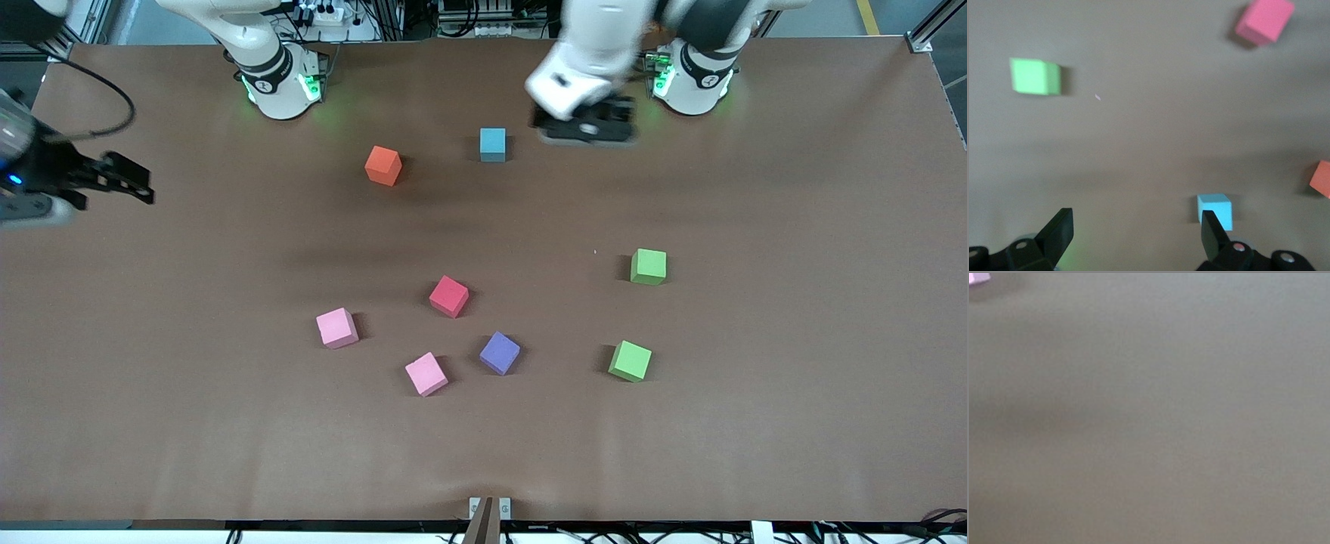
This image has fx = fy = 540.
camera depth of the spot at pixel x=1231, y=472 = 603 millimetres
distance between the spot at pixel x=1209, y=507 and the spot at pixel x=1231, y=472 = 48 millimetres
measured distance the spot at pixel x=1155, y=525 to the spot at pixel x=1041, y=346 = 241 millimetres
Euclidean distance the spot at pixel x=1165, y=526 to the spot at pixel x=1300, y=475 = 163 millimetres
the spot at pixel x=1165, y=526 camera depth = 618 millimetres
the spot at pixel x=1311, y=488 depth (from camera) = 611 millimetres
camera-to-spot at pixel x=1041, y=346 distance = 558 millimetres
